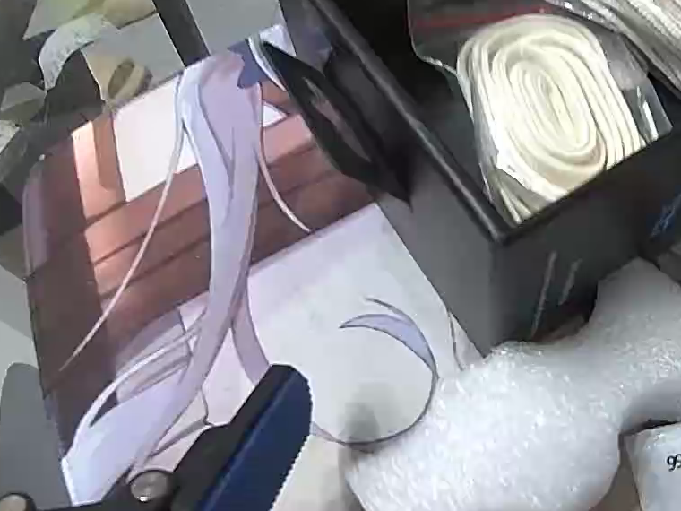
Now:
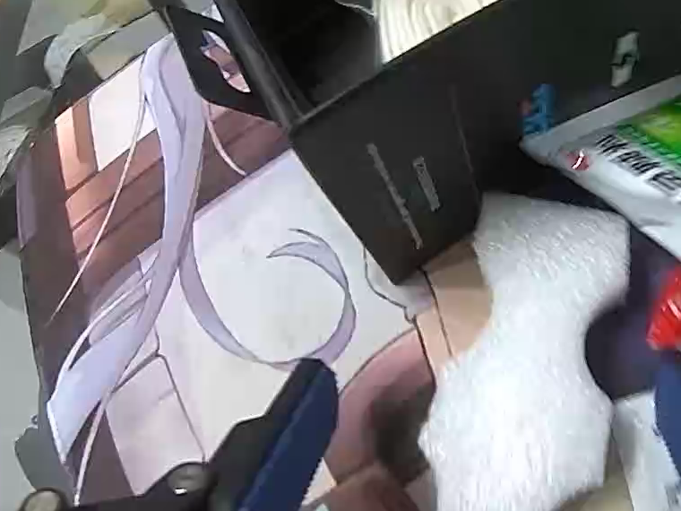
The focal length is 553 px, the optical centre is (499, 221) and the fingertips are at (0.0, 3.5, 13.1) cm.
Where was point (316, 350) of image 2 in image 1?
[400, 430]
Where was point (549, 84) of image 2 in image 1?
out of view
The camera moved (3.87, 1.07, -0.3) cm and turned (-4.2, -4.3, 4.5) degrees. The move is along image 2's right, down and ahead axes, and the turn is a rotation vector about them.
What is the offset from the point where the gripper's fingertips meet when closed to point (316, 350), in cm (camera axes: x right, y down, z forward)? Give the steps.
Same point in image 1: (400, 430)
Lens distortion: large, but it has little effect on this depth
With the camera's turn undone = (400, 430) rotated by (4.2, 4.3, -4.5) degrees = (459, 388)
Disparity in x = 459 - 316 = 143 px
Pixels from centre = 459 - 499 = -40 px
Depth = (focal length × move right - pixels from centre × move ahead) / disparity = (553 × 3.87 - (-40) × (-0.3)) / 143 = (2140.11 - 12) / 143 = 2128.11 / 143 = 14.9 cm
Right of the camera ≈ -5.2 cm
Down from the camera ≈ 3.7 cm
Offset = (right, down, depth) - fingertips = (-5.2, 3.7, 14.9) - (0.0, 3.5, 13.1) = (-5.2, 0.2, 1.8) cm
Is that point where the fingertips would close? no
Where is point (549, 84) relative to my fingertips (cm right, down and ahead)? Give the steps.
Same point in image 1: out of view, so can't triangulate
Estimated depth ≈ 12.0 cm
Right of the camera = (x - centre x) × depth / focal length = (549 - 499) × 12.0 / 553 = 1.1 cm
Down from the camera = (y - centre y) × depth / focal length = (84 - 221) × 12.0 / 553 = -3.0 cm
Offset = (right, down, depth) - fingertips = (1.1, -3.0, 12.0) - (0.0, 3.5, 13.1) = (1.1, -6.5, -1.1) cm
Is that point where the fingertips would close? no
